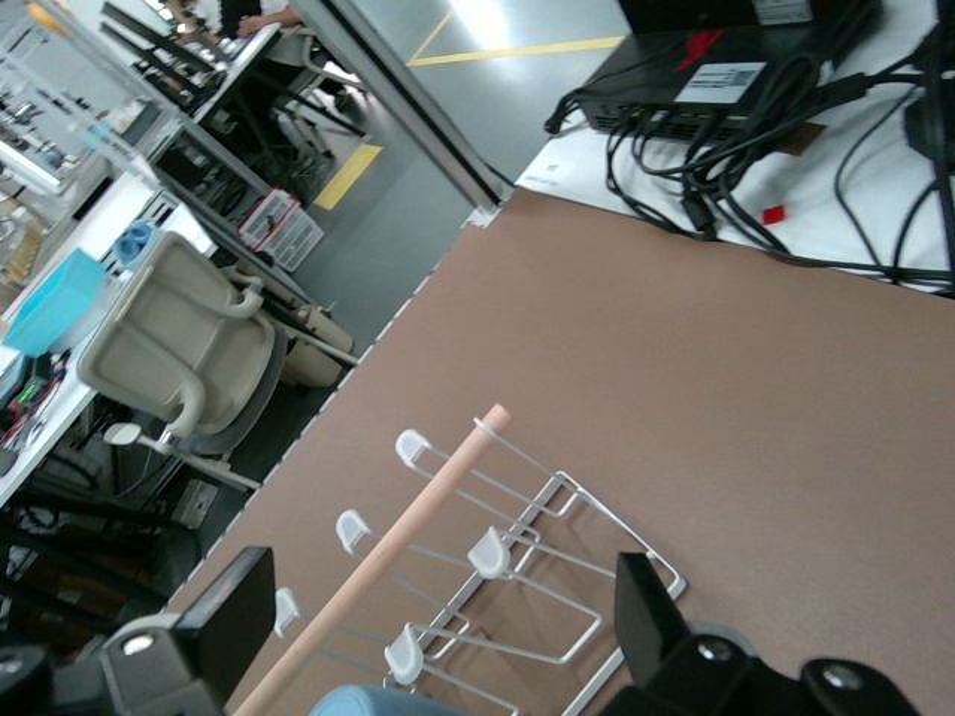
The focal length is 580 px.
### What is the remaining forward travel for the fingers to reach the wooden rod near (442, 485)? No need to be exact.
0.15 meters

